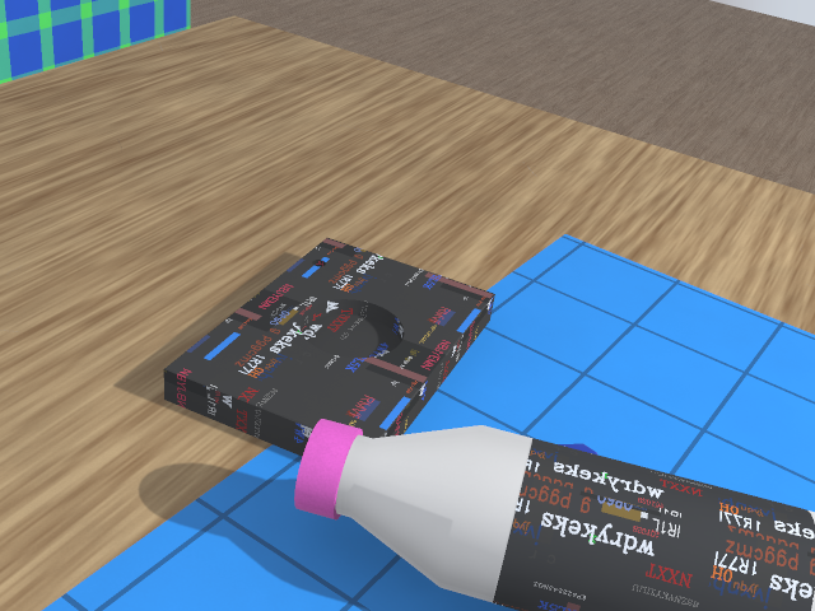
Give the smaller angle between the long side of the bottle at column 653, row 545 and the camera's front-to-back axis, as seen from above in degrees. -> 80 degrees
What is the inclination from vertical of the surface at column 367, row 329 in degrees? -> 90 degrees
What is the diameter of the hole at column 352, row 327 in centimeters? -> 4 centimetres
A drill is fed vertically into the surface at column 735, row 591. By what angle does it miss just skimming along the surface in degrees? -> 37 degrees
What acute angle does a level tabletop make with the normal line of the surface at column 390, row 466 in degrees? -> 55 degrees
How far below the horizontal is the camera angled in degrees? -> 32 degrees
